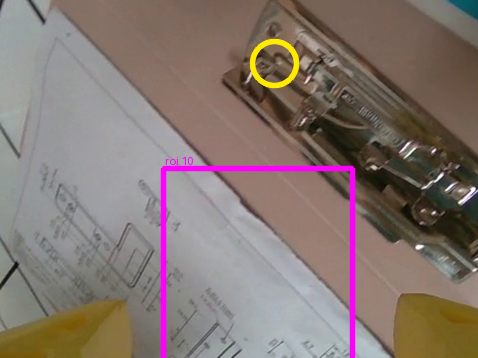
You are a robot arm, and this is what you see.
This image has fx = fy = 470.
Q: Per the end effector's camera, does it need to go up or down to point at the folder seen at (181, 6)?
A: up
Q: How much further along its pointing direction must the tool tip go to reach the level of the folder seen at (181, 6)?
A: 11.2 centimeters
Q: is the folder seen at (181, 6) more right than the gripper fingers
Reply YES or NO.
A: NO
